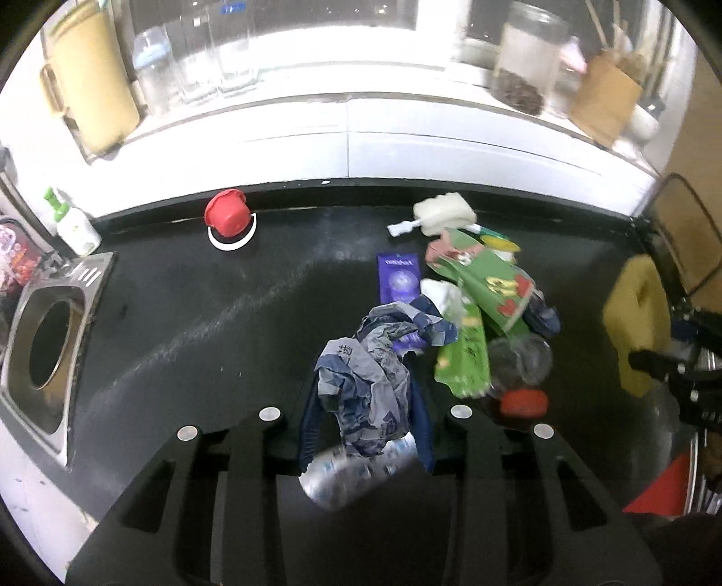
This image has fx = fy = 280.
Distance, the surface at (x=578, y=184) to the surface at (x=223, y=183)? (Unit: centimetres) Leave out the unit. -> 59.0
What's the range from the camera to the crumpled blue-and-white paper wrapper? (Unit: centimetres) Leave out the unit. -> 9.9
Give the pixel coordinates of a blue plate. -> no blue plate in view
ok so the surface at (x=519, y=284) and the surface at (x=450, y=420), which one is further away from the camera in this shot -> surface at (x=519, y=284)
